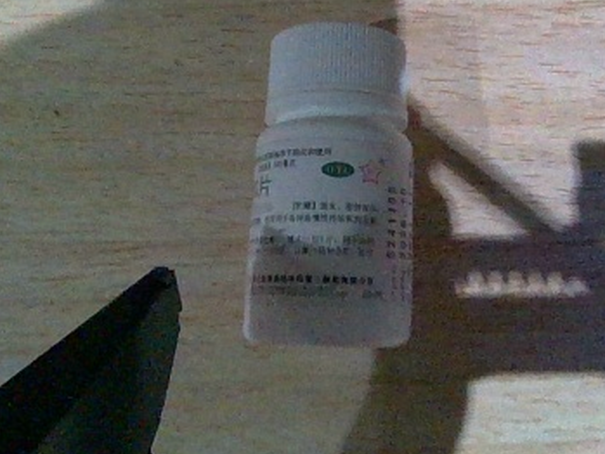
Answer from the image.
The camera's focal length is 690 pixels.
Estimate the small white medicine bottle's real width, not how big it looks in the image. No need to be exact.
1 inch
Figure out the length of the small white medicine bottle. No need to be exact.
About 2 inches.
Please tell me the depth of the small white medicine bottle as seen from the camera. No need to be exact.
It's about 5 inches away.
